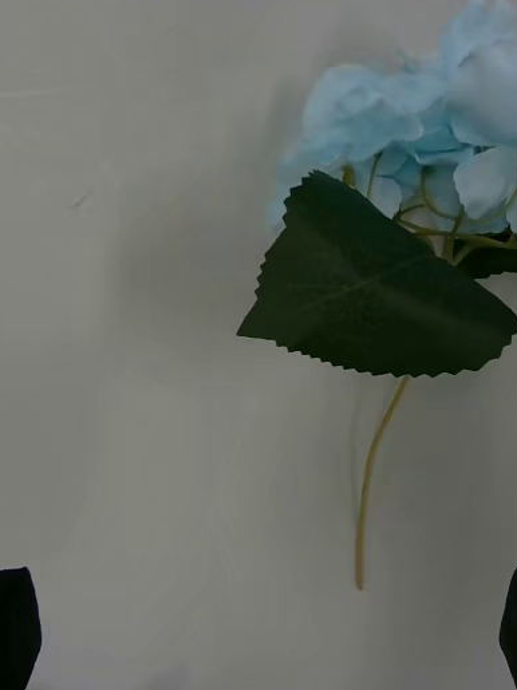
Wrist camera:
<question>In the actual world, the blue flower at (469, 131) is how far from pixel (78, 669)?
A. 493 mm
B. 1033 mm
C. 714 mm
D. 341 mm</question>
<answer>D. 341 mm</answer>
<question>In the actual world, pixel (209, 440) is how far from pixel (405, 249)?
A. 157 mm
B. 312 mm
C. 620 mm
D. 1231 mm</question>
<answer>A. 157 mm</answer>
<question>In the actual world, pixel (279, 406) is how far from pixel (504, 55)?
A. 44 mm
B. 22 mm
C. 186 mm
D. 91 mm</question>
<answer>C. 186 mm</answer>
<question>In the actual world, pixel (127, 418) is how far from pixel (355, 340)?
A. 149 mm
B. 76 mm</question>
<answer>A. 149 mm</answer>
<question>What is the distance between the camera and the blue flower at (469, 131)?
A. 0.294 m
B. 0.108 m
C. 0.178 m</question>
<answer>C. 0.178 m</answer>
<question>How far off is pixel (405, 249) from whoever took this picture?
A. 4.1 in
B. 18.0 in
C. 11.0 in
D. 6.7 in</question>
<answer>D. 6.7 in</answer>
